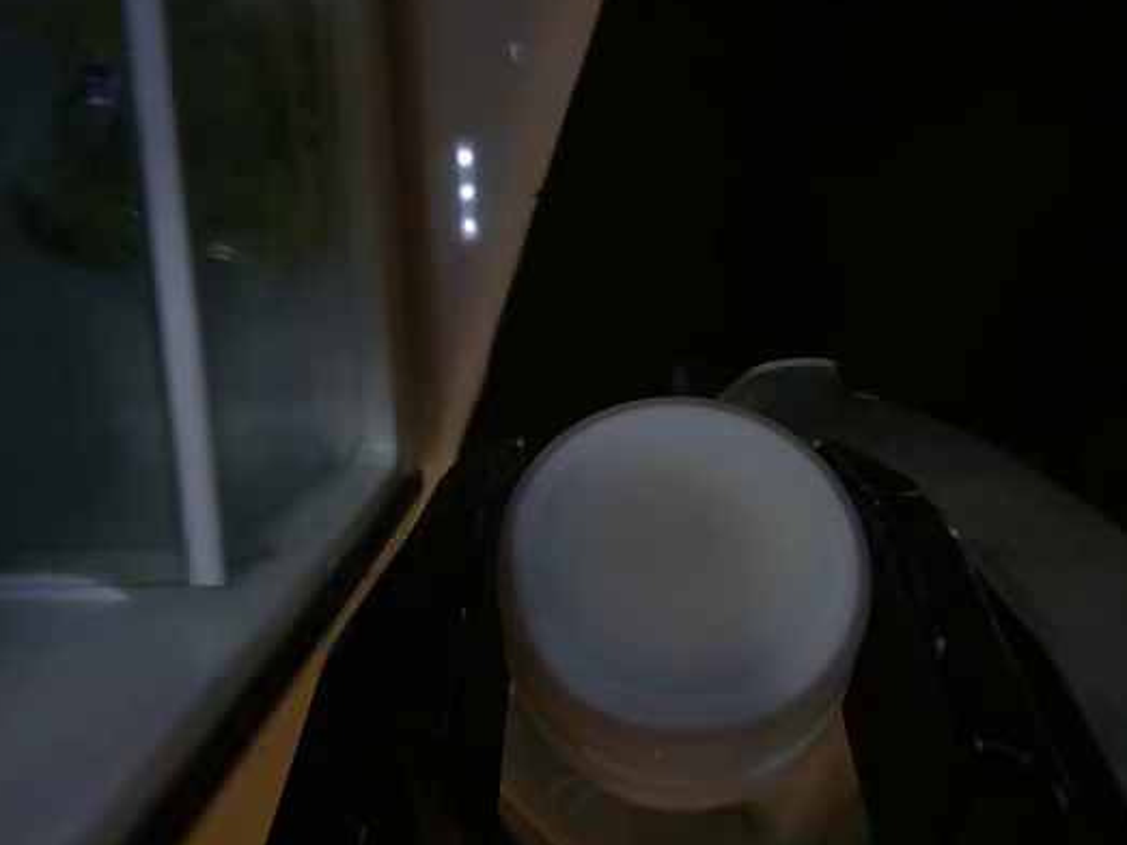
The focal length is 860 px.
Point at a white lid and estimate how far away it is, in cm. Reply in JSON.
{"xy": [686, 550], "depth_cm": 8.0}
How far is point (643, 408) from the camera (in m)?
0.096
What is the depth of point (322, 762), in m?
0.068
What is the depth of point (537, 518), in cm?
8.1
